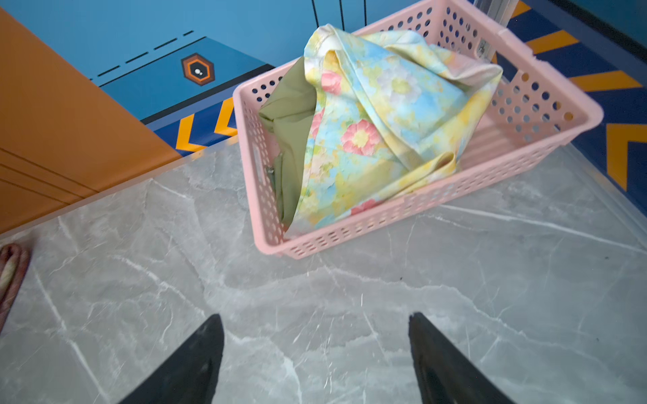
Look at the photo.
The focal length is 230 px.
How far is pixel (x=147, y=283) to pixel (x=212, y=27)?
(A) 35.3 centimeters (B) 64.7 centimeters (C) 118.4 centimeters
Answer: A
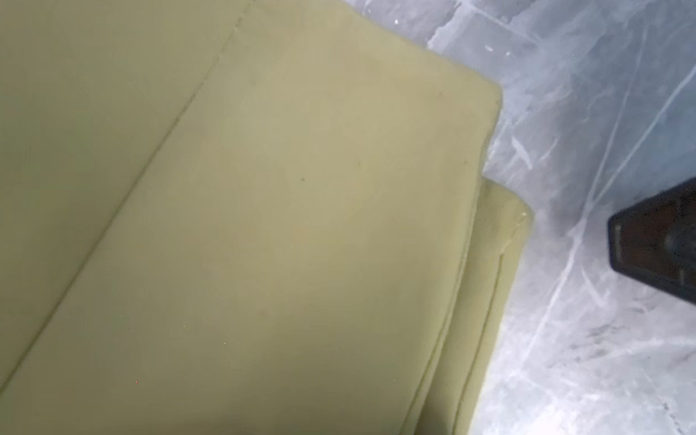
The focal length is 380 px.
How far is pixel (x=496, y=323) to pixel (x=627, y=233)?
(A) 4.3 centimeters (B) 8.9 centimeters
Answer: A
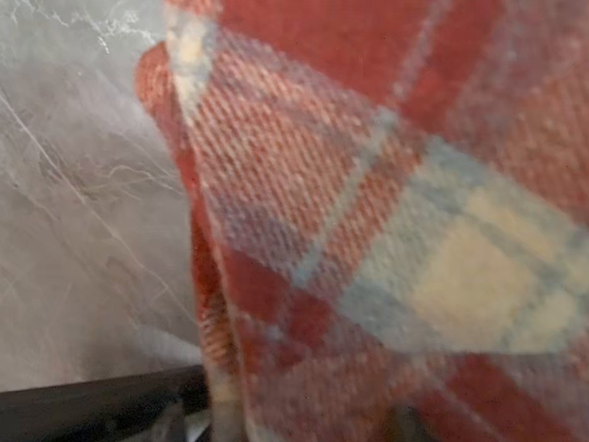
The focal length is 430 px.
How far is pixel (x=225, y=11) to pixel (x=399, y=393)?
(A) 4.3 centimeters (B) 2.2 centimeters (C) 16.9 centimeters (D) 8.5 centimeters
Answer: D
